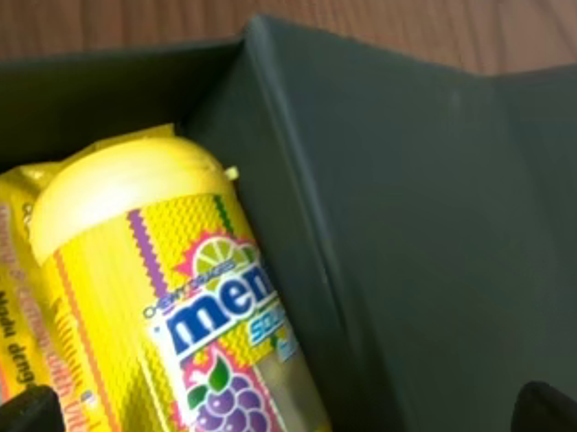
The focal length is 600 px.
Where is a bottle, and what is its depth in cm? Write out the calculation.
Position in the image: (177, 344)
Opposite edges: (71, 375), (276, 295)
Span in the image = √((276 − 71)² + (375 − 295)²) = 220 px
Real span ≈ 5.4 cm
Distance from the camera = focal length × real span ÷ span in the image = 600 × 5.4 ÷ 220 = 14.7 cm
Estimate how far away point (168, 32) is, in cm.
23.4
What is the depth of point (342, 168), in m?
0.158
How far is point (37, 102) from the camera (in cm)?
14.6
